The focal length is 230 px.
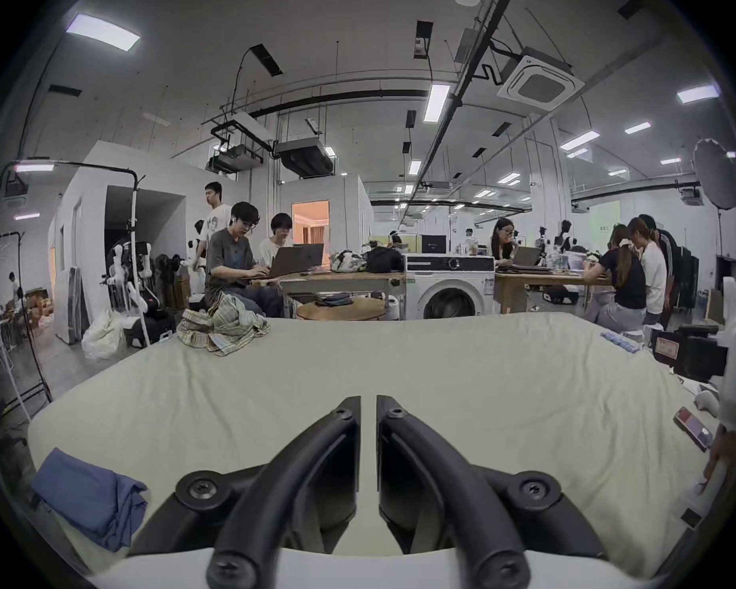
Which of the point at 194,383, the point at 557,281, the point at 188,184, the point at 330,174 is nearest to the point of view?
the point at 194,383

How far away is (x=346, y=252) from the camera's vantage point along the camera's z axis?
1.526 m

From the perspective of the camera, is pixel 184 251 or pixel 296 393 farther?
pixel 184 251

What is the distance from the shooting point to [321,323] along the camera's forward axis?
0.984 m

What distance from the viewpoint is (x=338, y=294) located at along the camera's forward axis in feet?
6.805

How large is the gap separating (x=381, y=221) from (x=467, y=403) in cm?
804.2

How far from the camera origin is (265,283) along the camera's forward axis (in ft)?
4.332

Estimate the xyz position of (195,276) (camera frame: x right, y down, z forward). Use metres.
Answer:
(-3.373, -0.363, 3.584)

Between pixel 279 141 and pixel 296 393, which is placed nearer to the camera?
pixel 296 393

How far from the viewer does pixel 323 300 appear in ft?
6.418

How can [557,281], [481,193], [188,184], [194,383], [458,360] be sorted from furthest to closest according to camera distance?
[481,193]
[188,184]
[557,281]
[458,360]
[194,383]

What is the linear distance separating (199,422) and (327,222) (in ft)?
20.431

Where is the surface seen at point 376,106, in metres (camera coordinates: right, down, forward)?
(0.263, -5.212, 4.874)

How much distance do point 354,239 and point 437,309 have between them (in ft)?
16.682

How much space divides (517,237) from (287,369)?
23.247 feet

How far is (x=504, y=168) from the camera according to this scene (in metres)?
6.114

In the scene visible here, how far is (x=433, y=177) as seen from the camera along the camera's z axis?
7517mm

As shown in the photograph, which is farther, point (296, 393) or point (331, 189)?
point (331, 189)

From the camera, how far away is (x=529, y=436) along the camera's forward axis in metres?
0.273

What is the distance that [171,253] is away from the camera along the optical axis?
3547mm

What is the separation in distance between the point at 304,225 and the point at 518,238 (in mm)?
6436

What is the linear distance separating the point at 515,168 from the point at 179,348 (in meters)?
8.592

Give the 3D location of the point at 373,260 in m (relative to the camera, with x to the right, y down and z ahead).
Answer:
(0.036, -0.219, 1.454)
